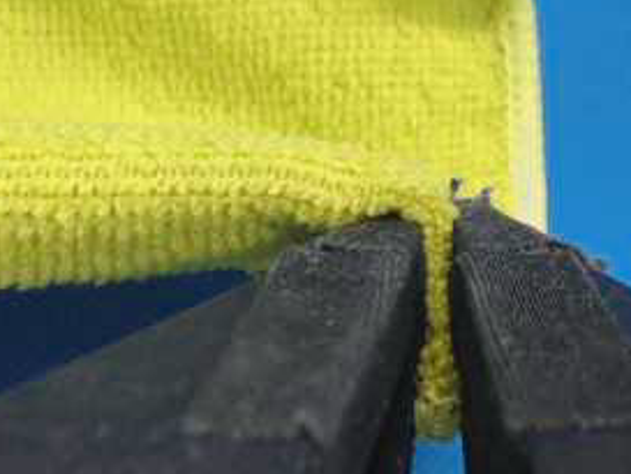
Camera-to-surface at (474,204) range? Report lengths in m. -> 0.157 meters
Give me the range from the camera to the hem near (438,334). Report lengths in m. -> 0.145 meters
What's the 3D distance the surface at (243,417) to the surface at (414,3)? Report lengths in m. -> 0.091 meters
How far into the scene is the surface at (243,417), counting from the camera? Report lengths in m. -> 0.094 meters
How much distance separates the camera from the surface at (474,334)? Report lengths in m. -> 0.123 meters
What's the straight distance from the surface at (474,334) over to the hem near (438,334)? Report lengths in m. -> 0.022 meters
The surface at (116,382) and the surface at (112,35): which is further from the camera? -> the surface at (112,35)
